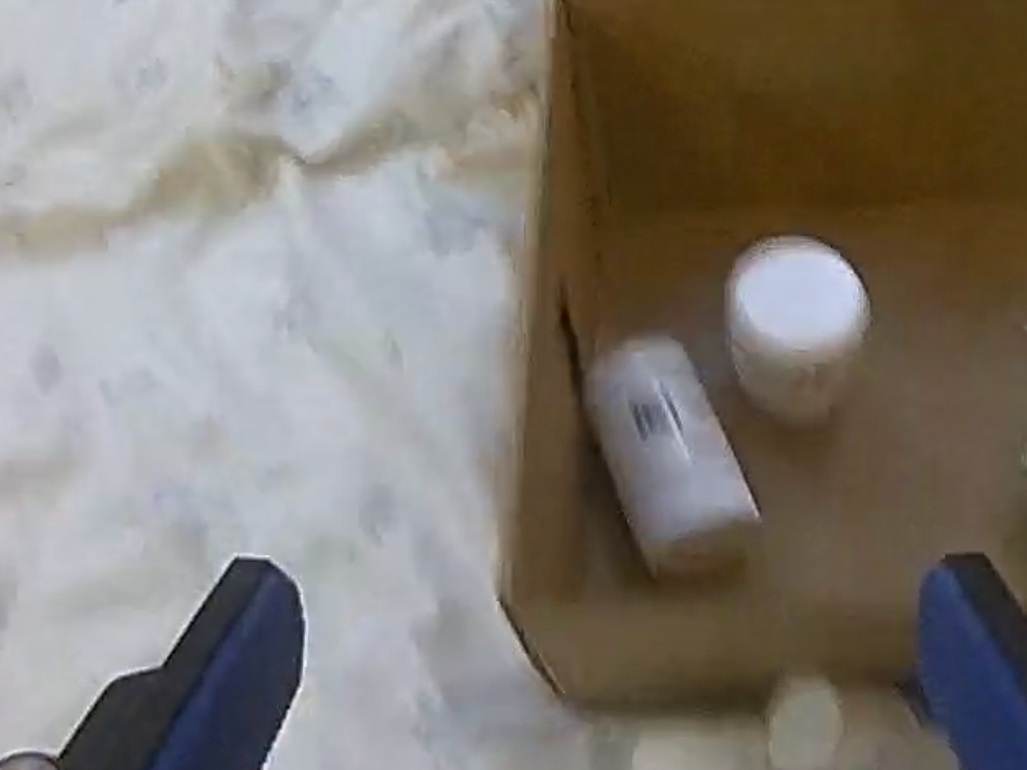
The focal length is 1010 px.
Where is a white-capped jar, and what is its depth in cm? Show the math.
Pixel: (790, 303)
Opposite edges: (797, 238), (797, 423)
Span in pixels = 423 - 238 = 185 px
True span ≈ 5.5 cm
Distance = focal length * true span / span in pixels = 1010 * 5.5 / 185 = 30.0 cm
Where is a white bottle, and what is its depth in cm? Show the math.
Pixel: (690, 510)
Opposite edges: (615, 483), (726, 436)
Span in pixels = sqrt((726 - 615)^2 + (483 - 436)^2) = 121 px
True span ≈ 3.3 cm
Distance = focal length * true span / span in pixels = 1010 * 3.3 / 121 = 27.5 cm
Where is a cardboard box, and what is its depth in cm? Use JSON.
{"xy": [945, 51], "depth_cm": 30.1}
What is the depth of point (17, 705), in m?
0.278
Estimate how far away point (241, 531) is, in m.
0.307
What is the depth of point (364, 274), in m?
0.356
